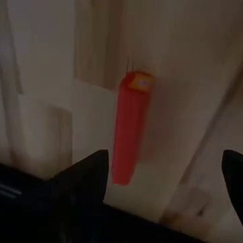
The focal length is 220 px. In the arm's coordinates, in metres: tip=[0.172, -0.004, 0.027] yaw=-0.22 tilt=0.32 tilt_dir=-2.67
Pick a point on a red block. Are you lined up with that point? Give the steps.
Red block: at (130, 128)
Where the gripper would land: (176, 126)
Gap right in the image ≈ -0.023 m
Gap up in the image ≈ 0.008 m
Image right, in the arm's axes = (cos(yaw), sin(yaw)) = (cos(-0.22), sin(-0.22)) = (0.976, -0.218)
Image up, in the arm's axes = (-sin(yaw), cos(yaw)) = (0.218, 0.976)
Move = gap right · image right + gap up · image up = -0.023 · (0.976, -0.218) + 0.008 · (0.218, 0.976) = (-0.021, 0.013) m
New position = tip + move = (0.172, -0.004) + (-0.021, 0.013) = (0.151, 0.009) m
Length of the move = √((-0.021)² + 0.013²) = 0.025 m
Lined up (within 0.02 m)? 0.025 ≥ 0.02, so no
